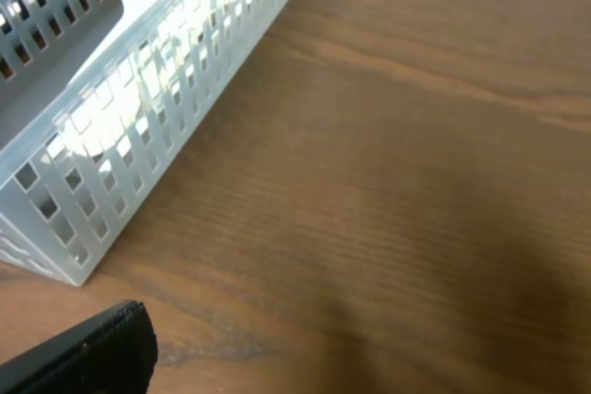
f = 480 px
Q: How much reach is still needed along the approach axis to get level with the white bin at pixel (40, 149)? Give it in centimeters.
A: 7.2 centimeters.
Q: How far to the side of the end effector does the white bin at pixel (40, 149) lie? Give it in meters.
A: 0.109 meters left.
